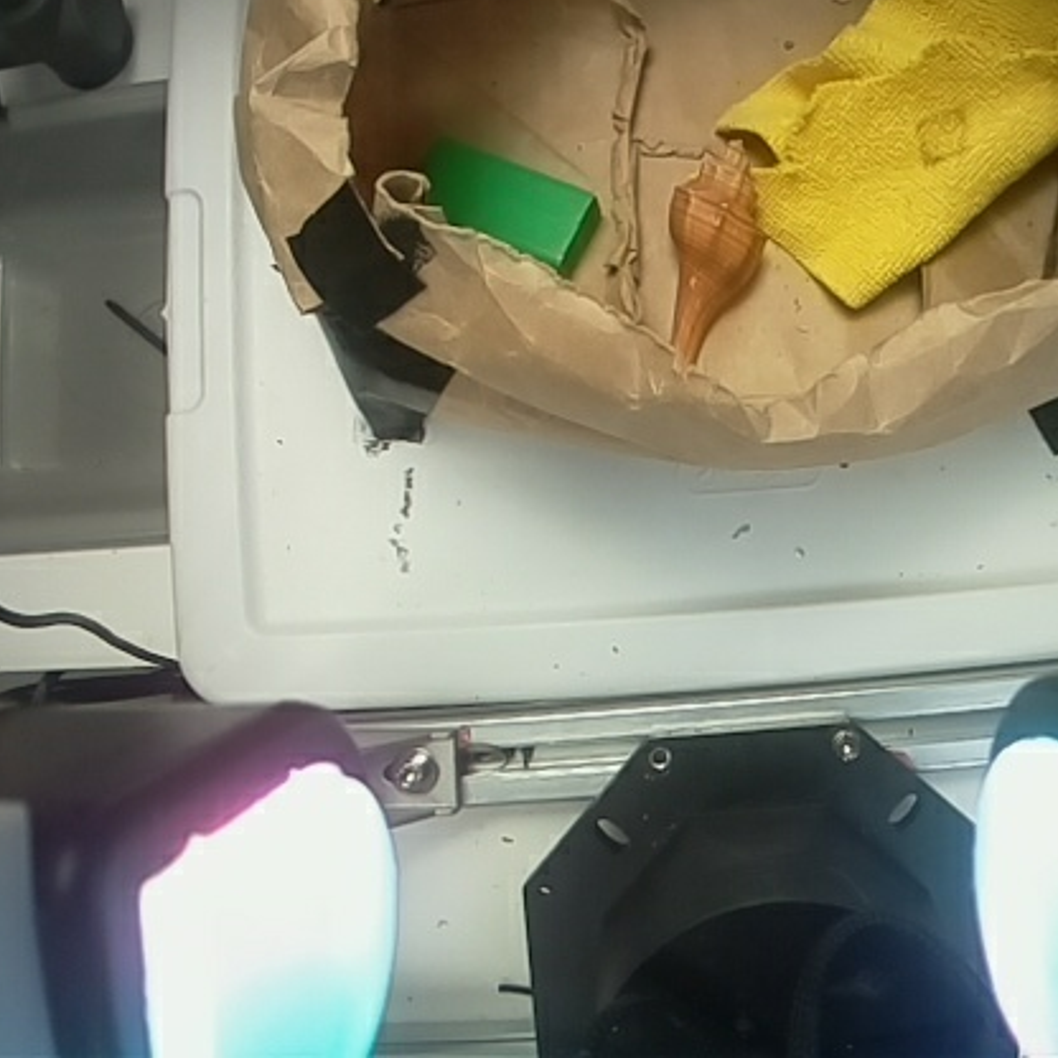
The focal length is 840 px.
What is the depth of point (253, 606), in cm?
30.1
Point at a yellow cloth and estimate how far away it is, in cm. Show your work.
Position in the image: (947, 105)
Endpoints: (868, 5), (1022, 177)
Apparent size = √((1022 - 868)² + (177 - 5)²) = 231 px
Physical size ≈ 8.1 cm
Depth = focal length × physical size / apparent size = 840 × 8.1 / 231 = 29.5 cm
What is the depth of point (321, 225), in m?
0.18
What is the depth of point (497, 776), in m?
0.29
